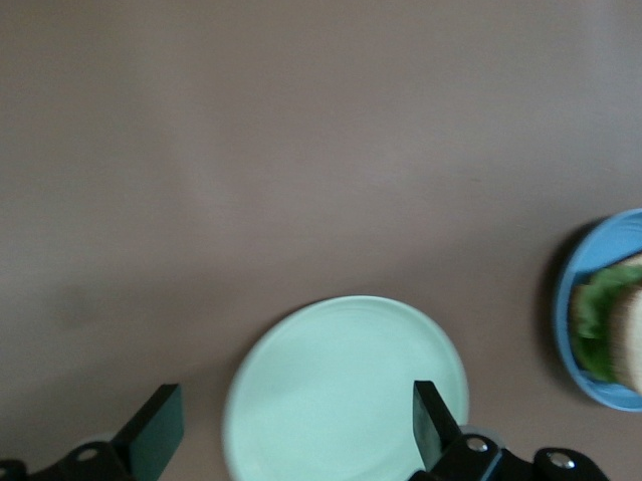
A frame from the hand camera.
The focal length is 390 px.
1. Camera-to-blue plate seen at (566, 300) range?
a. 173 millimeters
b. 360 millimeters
b.
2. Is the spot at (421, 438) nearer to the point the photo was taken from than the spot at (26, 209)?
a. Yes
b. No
a.
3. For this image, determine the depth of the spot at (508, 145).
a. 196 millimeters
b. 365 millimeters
b.
